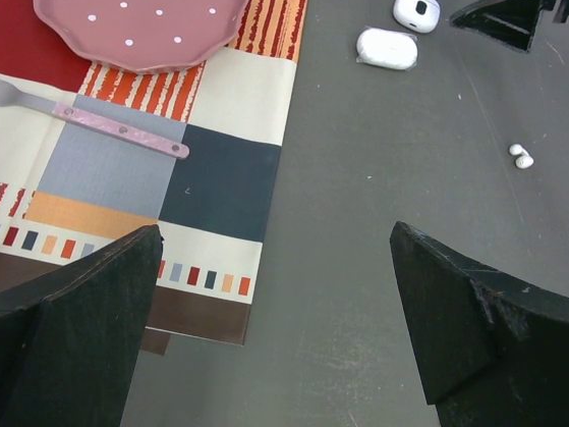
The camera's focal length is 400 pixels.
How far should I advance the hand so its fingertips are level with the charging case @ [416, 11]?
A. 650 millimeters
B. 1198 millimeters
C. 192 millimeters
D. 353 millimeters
D.
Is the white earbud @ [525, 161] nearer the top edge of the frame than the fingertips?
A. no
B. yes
B.
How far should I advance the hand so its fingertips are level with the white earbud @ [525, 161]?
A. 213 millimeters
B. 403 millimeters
A.
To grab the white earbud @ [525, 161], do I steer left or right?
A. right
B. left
A.
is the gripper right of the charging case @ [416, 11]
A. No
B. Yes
A.
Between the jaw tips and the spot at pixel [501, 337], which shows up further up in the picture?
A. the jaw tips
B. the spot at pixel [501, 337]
A.
